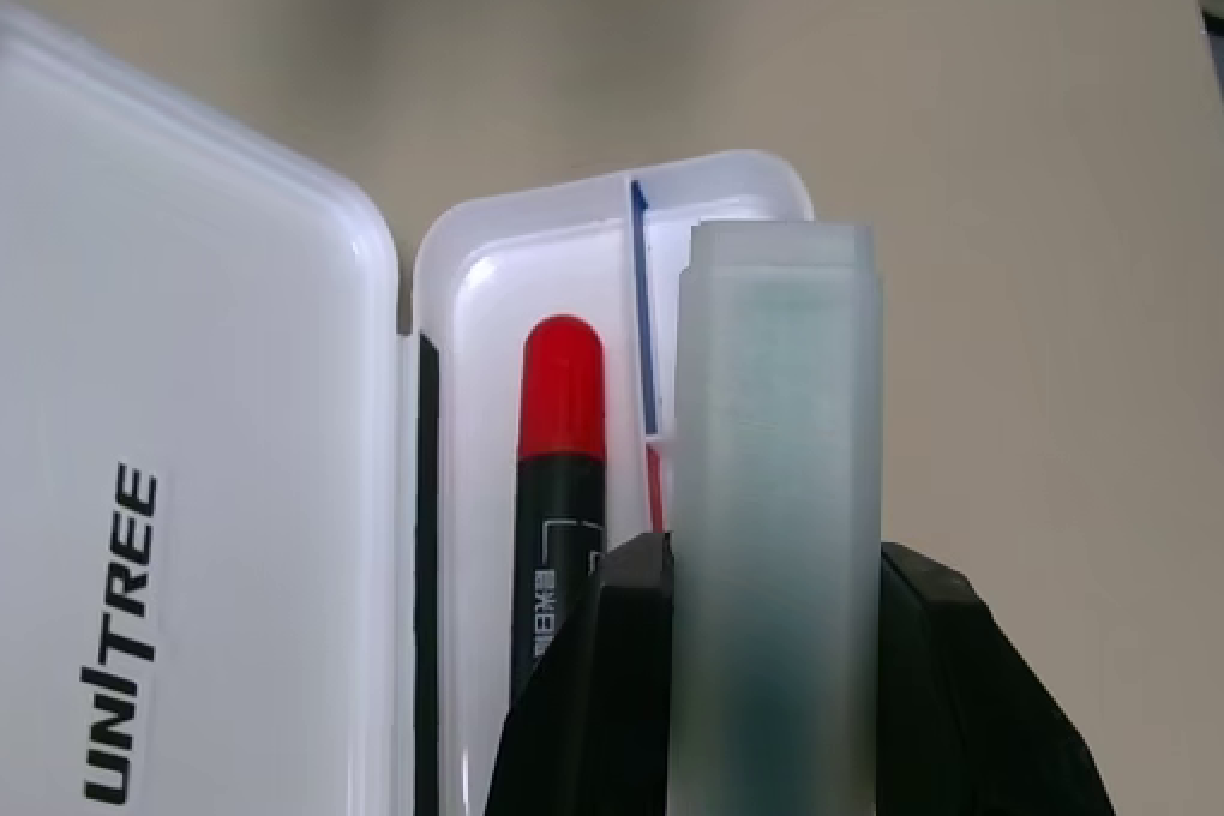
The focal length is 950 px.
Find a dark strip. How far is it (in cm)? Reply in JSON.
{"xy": [426, 526], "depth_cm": 19.4}
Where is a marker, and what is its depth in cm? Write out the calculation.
Pixel: (560, 486)
Edges: (517, 505), (603, 507)
Size in pixels = sqrt((603 - 517)^2 + (507 - 505)^2) = 86 px
True size: about 1.7 cm
Depth = focal length * true size / size in pixels = 950 * 1.7 / 86 = 18.8 cm
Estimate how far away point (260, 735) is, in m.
0.16
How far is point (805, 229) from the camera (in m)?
0.11
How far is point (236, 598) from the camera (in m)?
0.17
